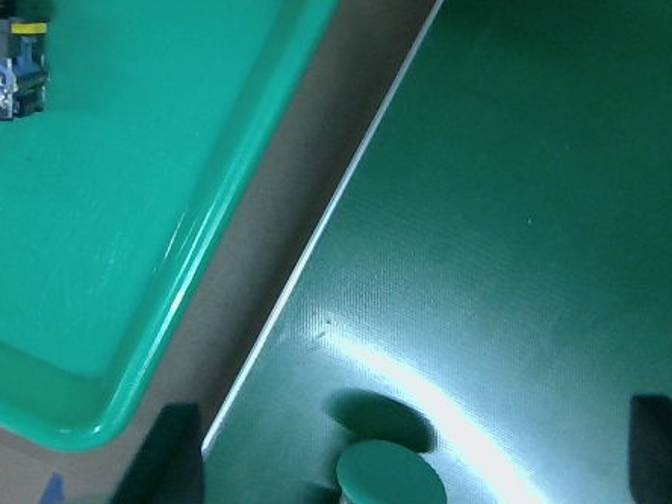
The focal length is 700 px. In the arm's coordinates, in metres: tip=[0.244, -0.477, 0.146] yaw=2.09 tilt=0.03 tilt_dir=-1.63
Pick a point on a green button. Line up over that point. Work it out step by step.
Green button: pixel (391, 486)
Where the gripper would land: (399, 308)
Offset right in the picture ≈ -0.004 m
Offset up in the picture ≈ -0.055 m
Picture right, in the arm's axes = (cos(yaw), sin(yaw)) = (cos(2.09), sin(2.09)) = (-0.496, 0.868)
Picture up, in the arm's axes = (-sin(yaw), cos(yaw)) = (-0.868, -0.496)
Move = offset right · picture right + offset up · picture up = -0.004 · (-0.496, 0.868) + (-0.055) · (-0.868, -0.496) = (0.050, 0.024) m
Goal = tip + move = (0.244, -0.477) + (0.050, 0.024) = (0.294, -0.453) m
Distance to move = √(0.050² + 0.024²) = 0.055 m
Lined up already (within 0.02 m)? 0.055 ≥ 0.02, so no
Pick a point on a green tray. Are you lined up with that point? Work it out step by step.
Green tray: pixel (44, 241)
Where the gripper would land: (399, 308)
Offset right in the picture ≈ -0.152 m
Offset up in the picture ≈ 0.013 m
Picture right, in the arm's axes = (cos(yaw), sin(yaw)) = (cos(2.09), sin(2.09)) = (-0.496, 0.868)
Picture up, in the arm's axes = (-sin(yaw), cos(yaw)) = (-0.868, -0.496)
Move = offset right · picture right + offset up · picture up = -0.152 · (-0.496, 0.868) + 0.013 · (-0.868, -0.496) = (0.064, -0.138) m
Goal = tip + move = (0.244, -0.477) + (0.064, -0.138) = (0.308, -0.615) m
Distance to move = √(0.064² + (-0.138)²) = 0.152 m
Lined up (within 0.02 m)? 0.152 ≥ 0.02, so no
